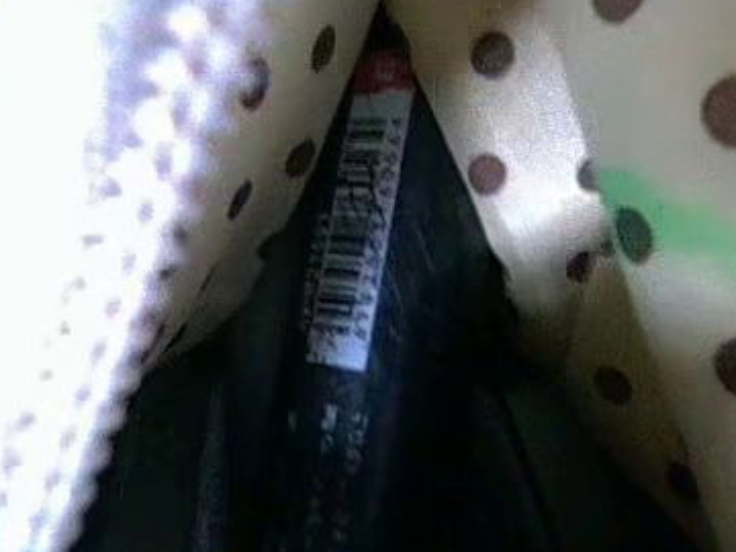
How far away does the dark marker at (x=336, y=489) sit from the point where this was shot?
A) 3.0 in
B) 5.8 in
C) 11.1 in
A) 3.0 in
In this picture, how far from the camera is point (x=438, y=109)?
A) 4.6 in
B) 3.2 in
B) 3.2 in
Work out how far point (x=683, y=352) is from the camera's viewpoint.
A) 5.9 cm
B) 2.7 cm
A) 5.9 cm
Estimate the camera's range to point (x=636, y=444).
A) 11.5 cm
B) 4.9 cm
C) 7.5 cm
C) 7.5 cm
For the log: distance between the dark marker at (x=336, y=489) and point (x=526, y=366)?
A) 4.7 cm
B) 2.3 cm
B) 2.3 cm
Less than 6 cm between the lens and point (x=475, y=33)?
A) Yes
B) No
B) No
